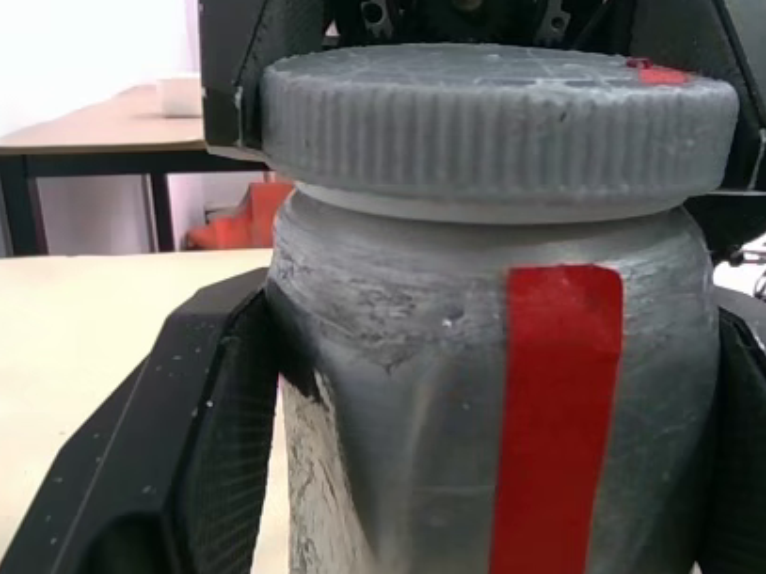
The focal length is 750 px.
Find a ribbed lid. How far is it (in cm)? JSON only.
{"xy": [443, 123], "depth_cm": 6.4}
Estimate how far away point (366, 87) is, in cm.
6.6
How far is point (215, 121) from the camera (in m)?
0.09
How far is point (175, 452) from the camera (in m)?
0.06
